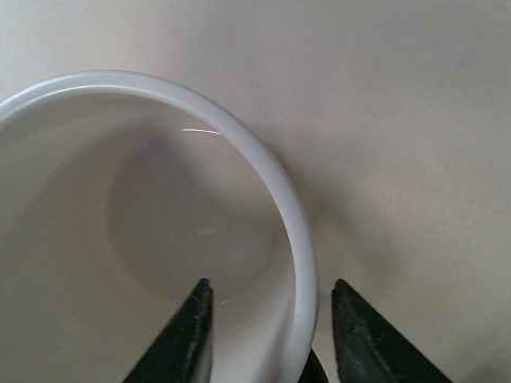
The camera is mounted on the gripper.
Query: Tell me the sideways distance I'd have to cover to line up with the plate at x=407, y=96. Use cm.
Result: right by 5.8 centimeters
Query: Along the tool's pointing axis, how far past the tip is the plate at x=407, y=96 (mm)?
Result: 86 millimeters
